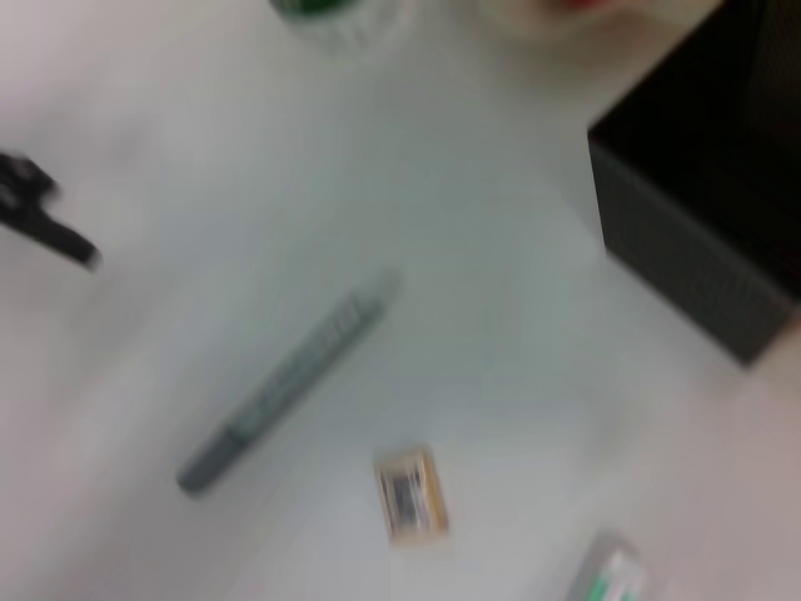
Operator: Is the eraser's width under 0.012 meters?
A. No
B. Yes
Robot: A
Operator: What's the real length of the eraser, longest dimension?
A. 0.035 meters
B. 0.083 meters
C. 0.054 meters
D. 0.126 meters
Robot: A
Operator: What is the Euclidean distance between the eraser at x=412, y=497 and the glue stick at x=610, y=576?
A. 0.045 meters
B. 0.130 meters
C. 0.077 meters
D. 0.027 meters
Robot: C
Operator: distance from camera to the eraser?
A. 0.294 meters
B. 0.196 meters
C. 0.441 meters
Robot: A
